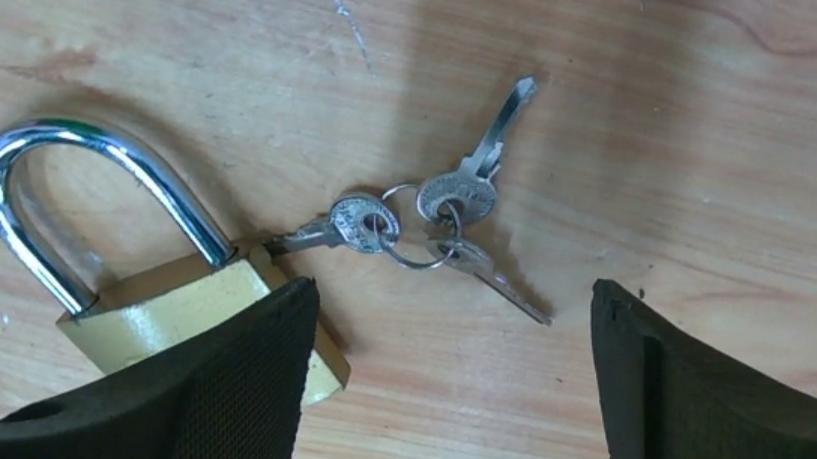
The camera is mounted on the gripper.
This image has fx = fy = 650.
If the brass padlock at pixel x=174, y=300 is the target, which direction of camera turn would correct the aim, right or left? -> left
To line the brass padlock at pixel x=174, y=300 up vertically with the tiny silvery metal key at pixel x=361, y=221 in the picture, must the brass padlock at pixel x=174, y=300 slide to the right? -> yes
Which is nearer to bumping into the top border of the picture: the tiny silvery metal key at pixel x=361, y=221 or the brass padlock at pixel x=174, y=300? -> the tiny silvery metal key
